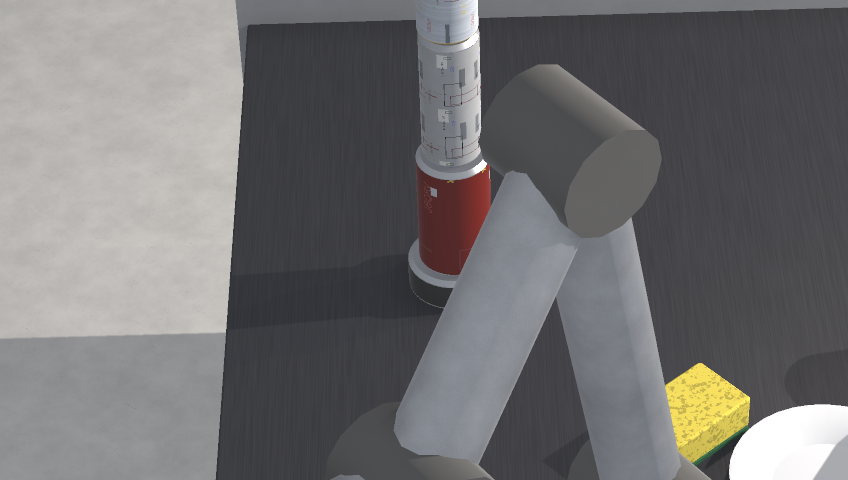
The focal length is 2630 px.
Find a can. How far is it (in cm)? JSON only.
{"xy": [450, 101], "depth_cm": 226.0}
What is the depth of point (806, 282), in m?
2.421
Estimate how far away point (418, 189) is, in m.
2.344
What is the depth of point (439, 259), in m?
2.374
